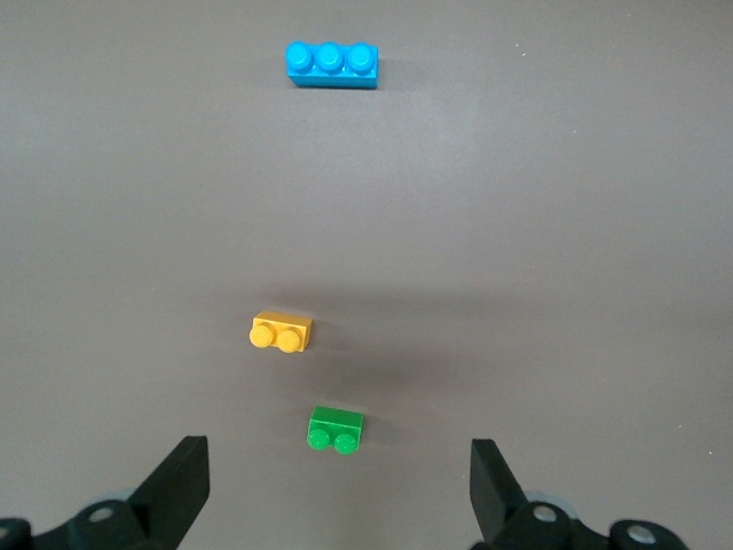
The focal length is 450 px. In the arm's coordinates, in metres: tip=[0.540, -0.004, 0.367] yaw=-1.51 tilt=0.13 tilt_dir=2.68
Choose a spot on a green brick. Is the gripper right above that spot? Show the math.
Green brick: at (335, 430)
Spot straight below the gripper: (381, 269)
Gap right in the image ≈ -0.056 m
Gap up in the image ≈ -0.185 m
Image right, in the arm's axes = (cos(yaw), sin(yaw)) = (cos(-1.51), sin(-1.51)) = (0.061, -0.998)
Image up, in the arm's axes = (-sin(yaw), cos(yaw)) = (0.998, 0.061)
Move = gap right · image right + gap up · image up = -0.056 · (0.061, -0.998) + (-0.185) · (0.998, 0.061) = (-0.188, 0.045) m
Target = tip + move = (0.540, -0.004) + (-0.188, 0.045) = (0.352, 0.041) m
Distance to move = √((-0.188)² + 0.045²) = 0.193 m
Lined up (within 0.02 m)? 0.193 ≥ 0.02, so no
